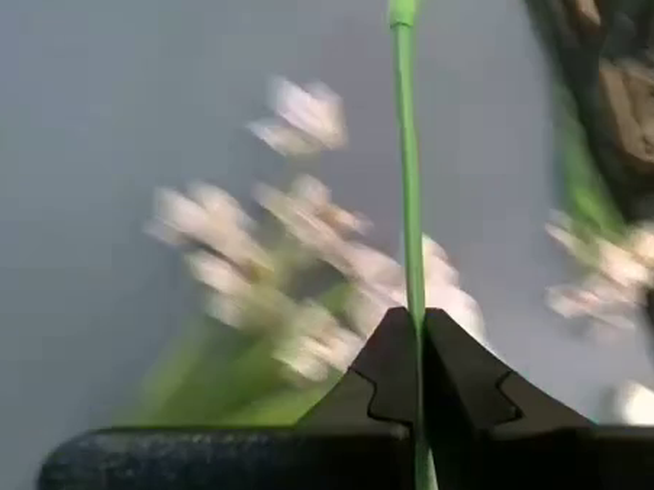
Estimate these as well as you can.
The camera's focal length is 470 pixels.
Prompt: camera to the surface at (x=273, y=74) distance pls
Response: 0.217 m

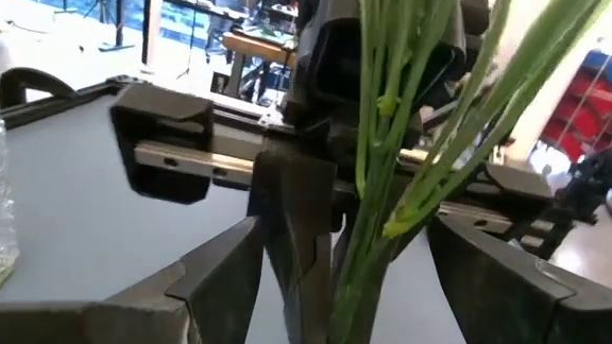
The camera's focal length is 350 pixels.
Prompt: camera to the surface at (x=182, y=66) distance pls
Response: 3.797 m

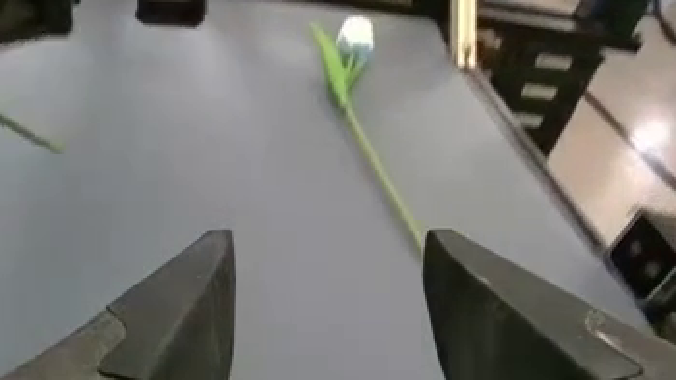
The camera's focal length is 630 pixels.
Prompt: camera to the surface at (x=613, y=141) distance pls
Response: 2.732 m

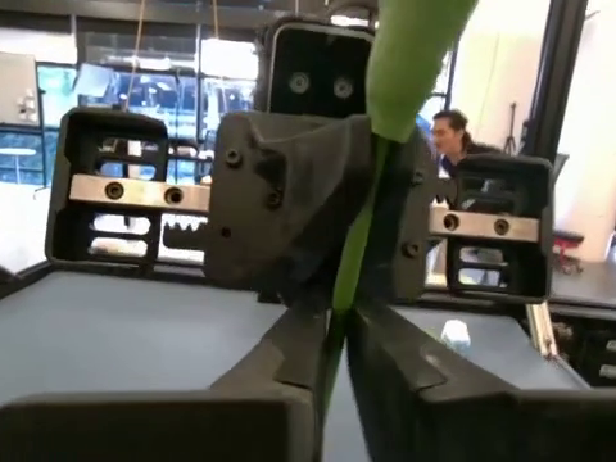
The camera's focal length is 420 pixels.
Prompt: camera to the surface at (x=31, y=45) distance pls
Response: 4.340 m

